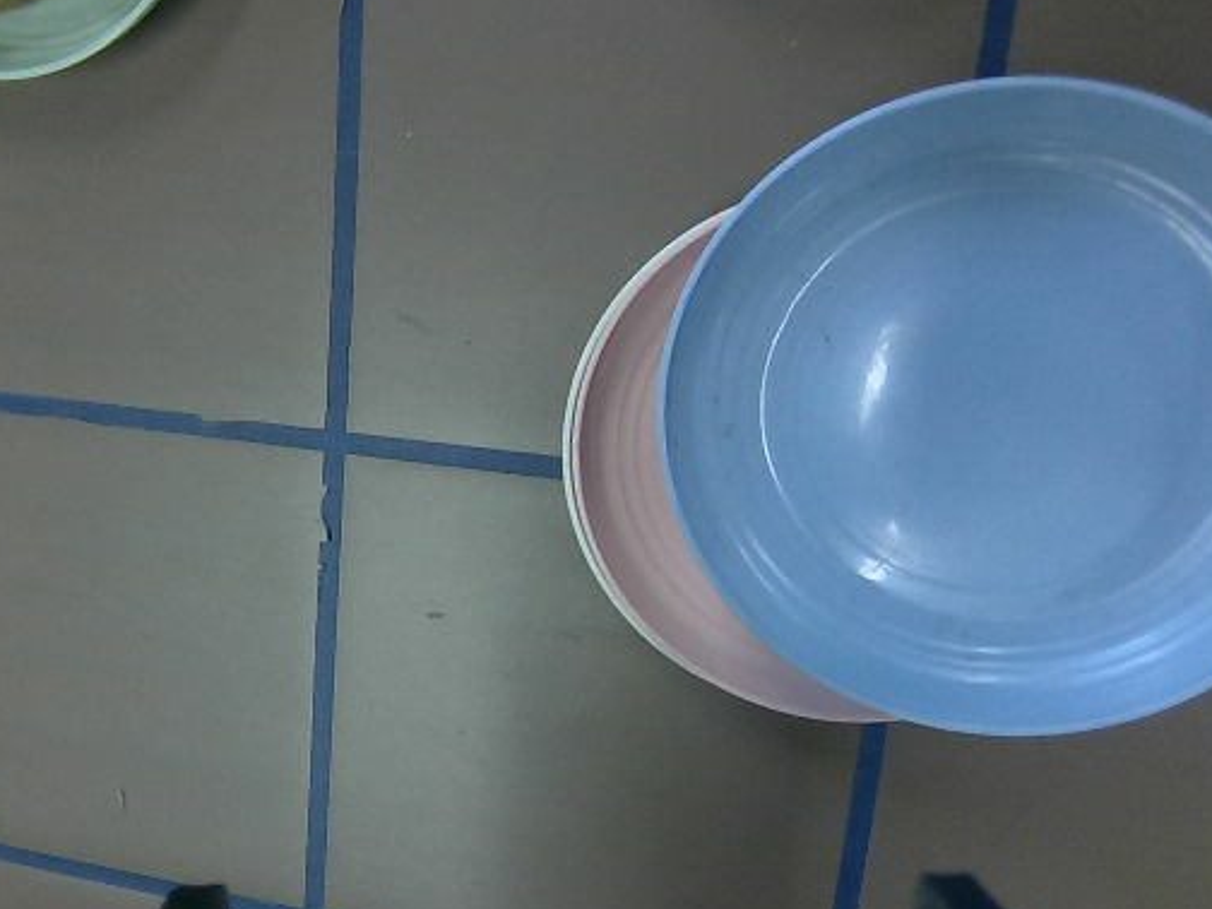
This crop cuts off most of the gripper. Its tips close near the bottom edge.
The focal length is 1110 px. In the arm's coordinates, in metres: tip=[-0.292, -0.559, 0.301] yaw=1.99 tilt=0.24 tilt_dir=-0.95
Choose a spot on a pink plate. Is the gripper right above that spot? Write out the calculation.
Pink plate: pixel (645, 566)
Spot straight below the gripper: (690, 521)
Offset right in the picture: about -0.017 m
Offset up in the picture: about -0.016 m
Picture right, in the arm's axes = (cos(yaw), sin(yaw)) = (cos(1.99), sin(1.99)) = (-0.407, 0.913)
Picture up, in the arm's axes = (-sin(yaw), cos(yaw)) = (-0.913, -0.407)
Move = offset right * picture right + offset up * picture up = -0.017 * (-0.407, 0.913) + (-0.016) * (-0.913, -0.407) = (0.022, -0.009) m
Target = tip + move = (-0.292, -0.559) + (0.022, -0.009) = (-0.270, -0.568) m
Distance to move = sqrt(0.022^2 + (-0.009)^2) = 0.024 m
Lined up (within 0.02 m)? 0.024 >= 0.02, so no
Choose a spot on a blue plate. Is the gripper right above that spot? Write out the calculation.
Blue plate: pixel (948, 410)
Spot straight below the gripper: (690, 521)
Offset right in the picture: about 0.092 m
Offset up in the picture: about 0.048 m
Picture right, in the arm's axes = (cos(yaw), sin(yaw)) = (cos(1.99), sin(1.99)) = (-0.407, 0.913)
Picture up, in the arm's axes = (-sin(yaw), cos(yaw)) = (-0.913, -0.407)
Move = offset right * picture right + offset up * picture up = 0.092 * (-0.407, 0.913) + 0.048 * (-0.913, -0.407) = (-0.081, 0.064) m
Target = tip + move = (-0.292, -0.559) + (-0.081, 0.064) = (-0.373, -0.495) m
Distance to move = sqrt((-0.081)^2 + 0.064^2) = 0.103 m
Lined up (within 0.02 m)? 0.103 >= 0.02, so no
